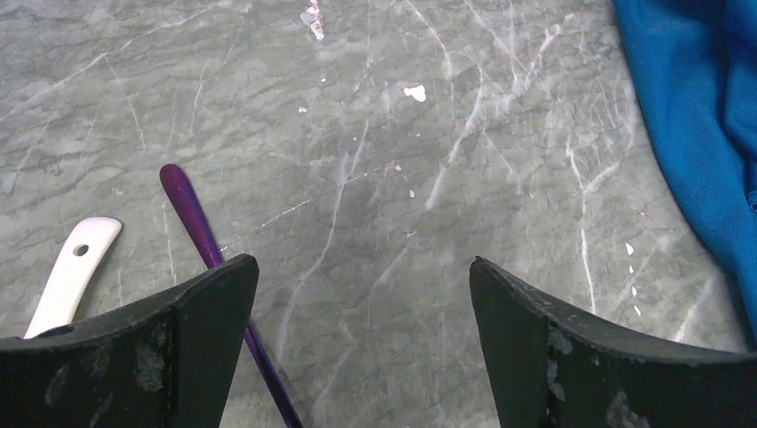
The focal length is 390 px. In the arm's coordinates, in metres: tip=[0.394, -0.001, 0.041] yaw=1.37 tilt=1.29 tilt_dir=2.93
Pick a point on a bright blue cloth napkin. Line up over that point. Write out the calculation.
Bright blue cloth napkin: at (689, 37)
Where the gripper would land: (361, 279)
Error right in the image ≈ 0.187 m
Error up in the image ≈ 0.143 m
Image right, in the arm's axes = (cos(yaw), sin(yaw)) = (cos(1.37), sin(1.37)) = (0.199, 0.980)
Image up, in the arm's axes = (-sin(yaw), cos(yaw)) = (-0.980, 0.199)
Move = error right × image right + error up × image up = 0.187 × (0.199, 0.980) + 0.143 × (-0.980, 0.199) = (-0.103, 0.212) m
New position = tip + move = (0.394, -0.001) + (-0.103, 0.212) = (0.291, 0.211) m
Length of the move = √((-0.103)² + 0.212²) = 0.236 m
Lined up before the move (within 0.02 m)? 0.236 ≥ 0.02, so no
